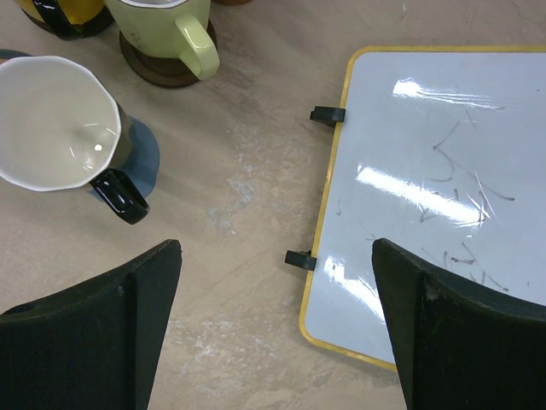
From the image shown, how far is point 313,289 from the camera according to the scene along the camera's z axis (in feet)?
1.09

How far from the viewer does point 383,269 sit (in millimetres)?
134

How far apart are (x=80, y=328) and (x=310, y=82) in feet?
1.10

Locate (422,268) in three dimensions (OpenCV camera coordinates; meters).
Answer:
(0.046, 0.019, 0.105)

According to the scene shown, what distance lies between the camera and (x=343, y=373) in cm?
37.1

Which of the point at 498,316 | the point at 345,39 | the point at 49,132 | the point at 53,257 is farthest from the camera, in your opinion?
the point at 345,39

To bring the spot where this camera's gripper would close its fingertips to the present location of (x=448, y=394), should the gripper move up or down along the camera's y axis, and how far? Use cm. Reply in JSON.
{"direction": "down", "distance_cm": 3.1}

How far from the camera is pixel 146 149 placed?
324 mm

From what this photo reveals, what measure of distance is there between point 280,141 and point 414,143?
5.18 inches

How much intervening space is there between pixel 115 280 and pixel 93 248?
0.836ft

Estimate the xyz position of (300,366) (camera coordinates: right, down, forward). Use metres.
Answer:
(0.024, 0.170, 0.360)

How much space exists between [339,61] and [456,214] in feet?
0.67

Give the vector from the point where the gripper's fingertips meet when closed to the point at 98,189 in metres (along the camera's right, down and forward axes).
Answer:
(-0.118, -0.029, 0.070)

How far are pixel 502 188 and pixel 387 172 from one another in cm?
9.5

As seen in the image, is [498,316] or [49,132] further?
[49,132]

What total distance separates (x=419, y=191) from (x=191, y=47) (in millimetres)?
224

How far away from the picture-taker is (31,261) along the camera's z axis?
30.5 centimetres

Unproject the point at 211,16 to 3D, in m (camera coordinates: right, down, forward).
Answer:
(-0.068, -0.195, 0.336)

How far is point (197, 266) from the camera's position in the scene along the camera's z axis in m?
0.34

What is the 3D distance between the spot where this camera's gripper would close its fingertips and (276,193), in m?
0.20

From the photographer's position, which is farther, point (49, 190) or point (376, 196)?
point (376, 196)

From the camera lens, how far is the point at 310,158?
359 mm

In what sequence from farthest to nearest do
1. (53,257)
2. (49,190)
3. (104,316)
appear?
(53,257) > (49,190) > (104,316)

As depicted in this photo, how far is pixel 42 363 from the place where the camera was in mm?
63

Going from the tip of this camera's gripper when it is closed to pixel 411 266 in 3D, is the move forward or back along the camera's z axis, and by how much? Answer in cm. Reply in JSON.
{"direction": "back", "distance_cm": 4.3}

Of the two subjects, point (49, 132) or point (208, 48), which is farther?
point (49, 132)

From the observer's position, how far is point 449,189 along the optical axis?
29.5 centimetres
